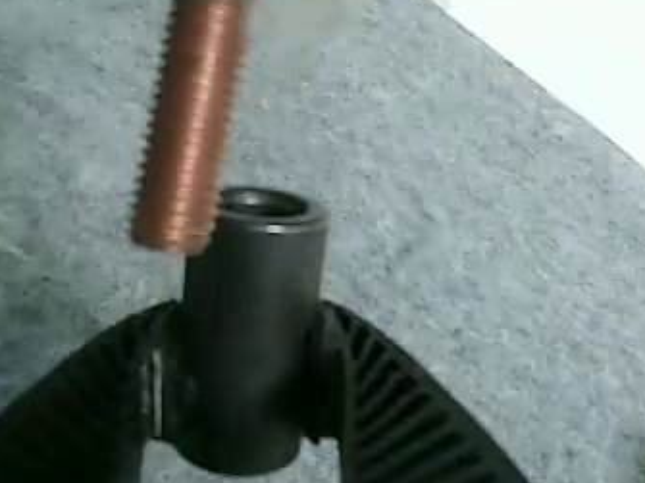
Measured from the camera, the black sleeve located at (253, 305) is 115 mm away.
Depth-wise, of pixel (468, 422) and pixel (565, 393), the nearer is pixel (468, 422).
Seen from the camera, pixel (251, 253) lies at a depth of 113 mm.
